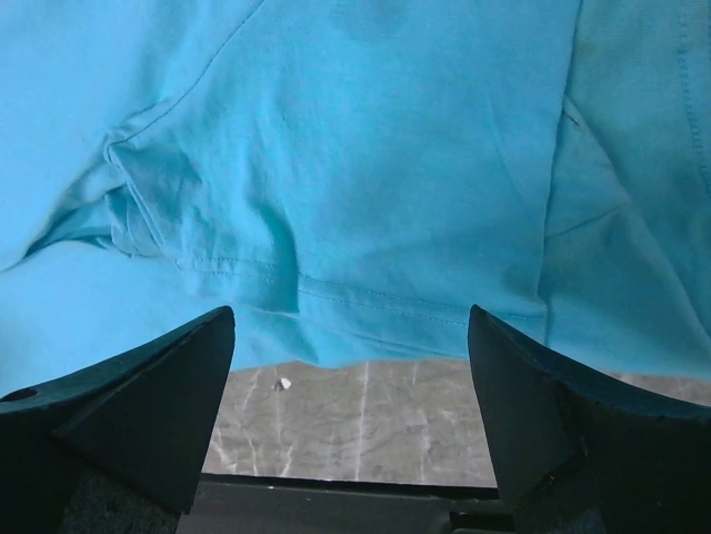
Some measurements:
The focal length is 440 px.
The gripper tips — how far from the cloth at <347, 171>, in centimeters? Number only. 6.0
